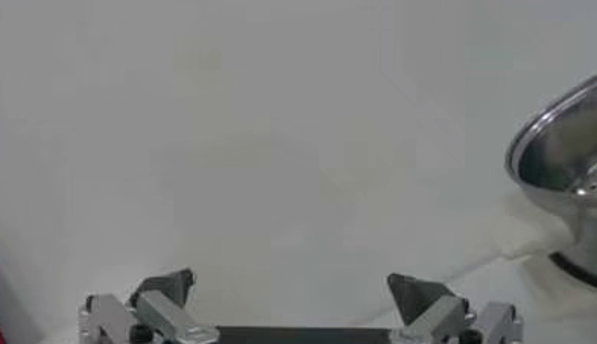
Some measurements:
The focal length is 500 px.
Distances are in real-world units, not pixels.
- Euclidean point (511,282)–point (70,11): 69.5 centimeters
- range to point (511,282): 67.1 centimeters
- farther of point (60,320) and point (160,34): point (60,320)
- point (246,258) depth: 74.1 centimeters
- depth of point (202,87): 68.4 centimeters
